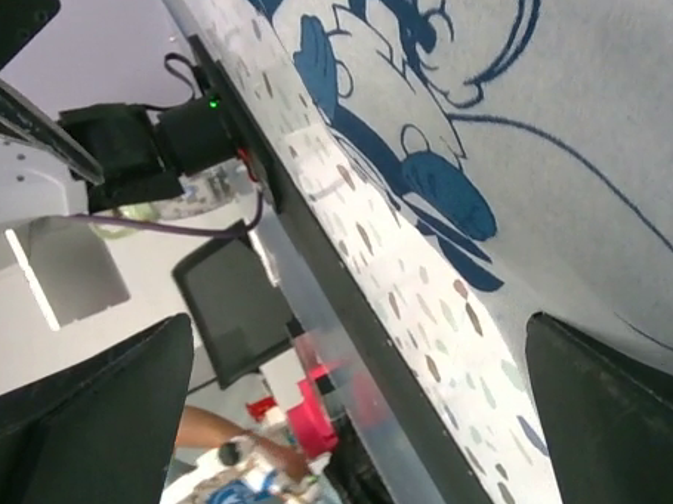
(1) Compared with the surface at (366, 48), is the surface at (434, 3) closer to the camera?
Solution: yes
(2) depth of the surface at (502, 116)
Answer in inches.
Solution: 3.5 in
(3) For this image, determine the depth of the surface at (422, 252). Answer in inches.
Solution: 9.1 in
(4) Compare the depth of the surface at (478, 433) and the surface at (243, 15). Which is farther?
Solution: the surface at (243, 15)
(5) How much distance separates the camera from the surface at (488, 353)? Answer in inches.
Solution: 8.4 in
